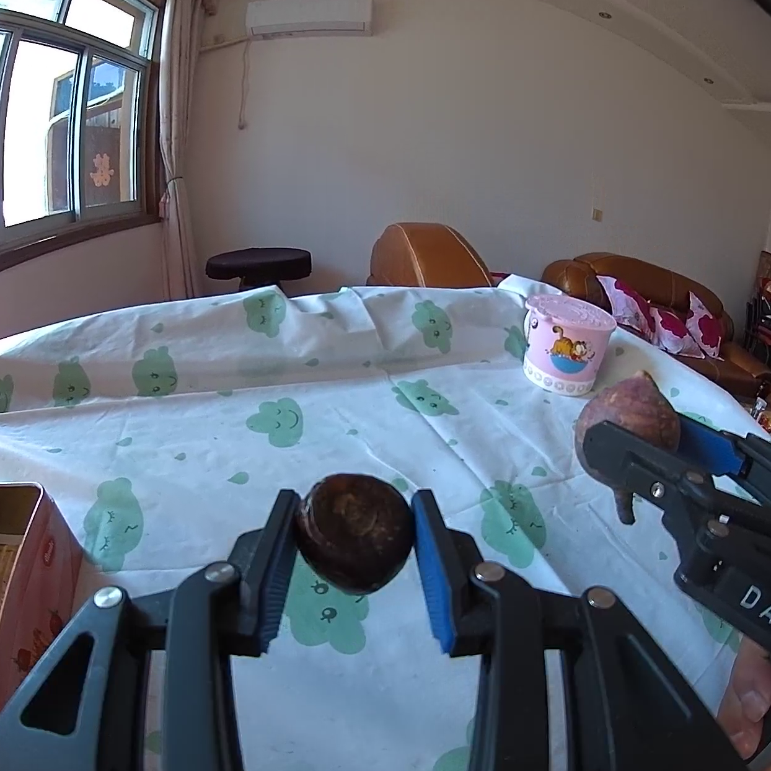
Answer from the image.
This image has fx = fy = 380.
Input: How far is the cloth-covered table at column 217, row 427 to the small dark brown round fruit at column 354, row 533?
Output: 20.6 centimetres
Input: From the camera, how far is the cloth-covered table?
Output: 27.7 centimetres
Input: the depth at the small dark brown round fruit?
Output: 10.1 centimetres
Input: Can the hand, opened 8 centimetres, get around the small dark brown round fruit? True or false?
Output: True
